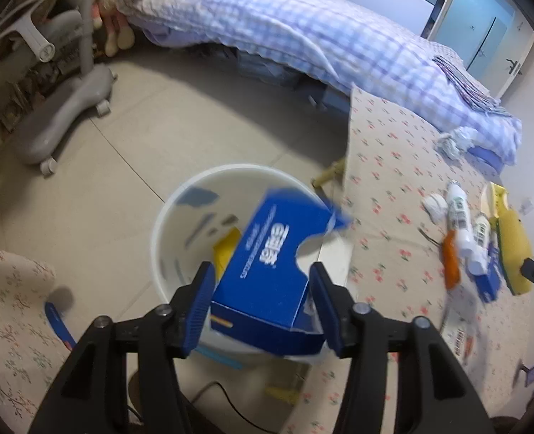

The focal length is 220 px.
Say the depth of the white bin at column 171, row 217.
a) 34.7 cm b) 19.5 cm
b
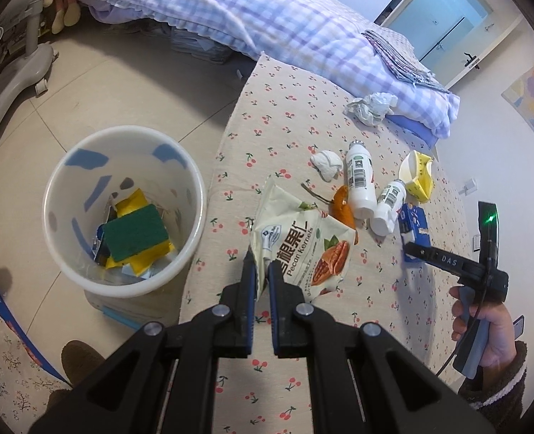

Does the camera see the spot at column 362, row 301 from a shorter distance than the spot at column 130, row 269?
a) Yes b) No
a
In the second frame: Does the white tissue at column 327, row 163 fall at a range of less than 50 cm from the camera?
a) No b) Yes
b
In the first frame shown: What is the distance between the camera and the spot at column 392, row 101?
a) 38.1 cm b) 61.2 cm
a
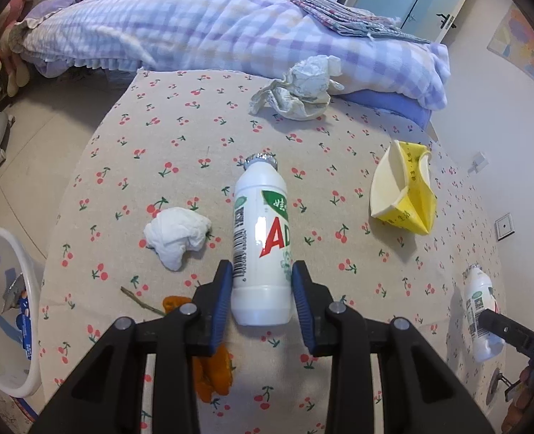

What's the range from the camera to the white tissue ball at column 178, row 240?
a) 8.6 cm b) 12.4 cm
b
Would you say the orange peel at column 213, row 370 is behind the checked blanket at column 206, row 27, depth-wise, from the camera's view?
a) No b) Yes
a
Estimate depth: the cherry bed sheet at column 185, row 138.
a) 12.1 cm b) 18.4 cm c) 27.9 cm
b
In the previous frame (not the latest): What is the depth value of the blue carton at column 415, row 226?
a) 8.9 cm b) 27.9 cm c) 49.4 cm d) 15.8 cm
b
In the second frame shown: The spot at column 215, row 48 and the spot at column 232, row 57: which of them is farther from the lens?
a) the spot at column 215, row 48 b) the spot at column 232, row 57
b
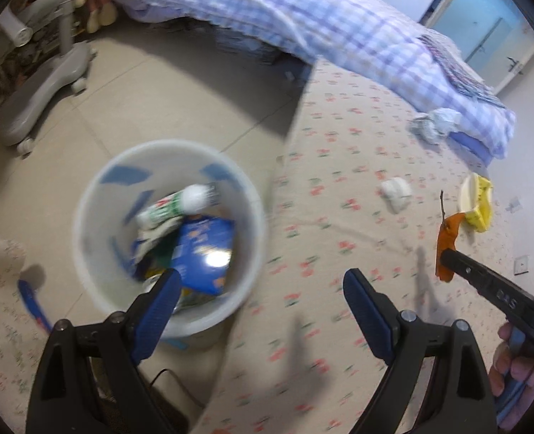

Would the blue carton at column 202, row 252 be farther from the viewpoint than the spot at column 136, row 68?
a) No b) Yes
a
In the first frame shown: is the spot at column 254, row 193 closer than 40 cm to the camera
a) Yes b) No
a
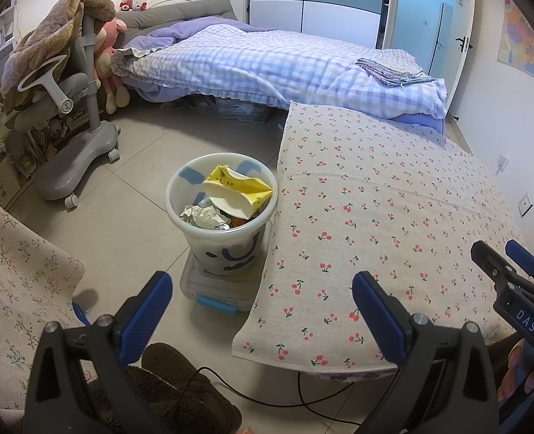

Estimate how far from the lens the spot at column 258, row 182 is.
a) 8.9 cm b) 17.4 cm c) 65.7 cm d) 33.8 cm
d
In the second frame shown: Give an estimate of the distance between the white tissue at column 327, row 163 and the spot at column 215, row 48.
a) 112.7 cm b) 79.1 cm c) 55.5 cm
b
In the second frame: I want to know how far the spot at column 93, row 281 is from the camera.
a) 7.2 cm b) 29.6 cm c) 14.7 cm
c
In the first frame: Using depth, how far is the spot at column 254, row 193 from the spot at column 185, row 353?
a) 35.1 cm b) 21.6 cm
b
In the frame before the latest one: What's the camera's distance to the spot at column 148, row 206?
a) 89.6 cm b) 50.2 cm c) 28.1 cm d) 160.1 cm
c
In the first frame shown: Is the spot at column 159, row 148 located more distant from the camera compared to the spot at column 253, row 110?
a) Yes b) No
b
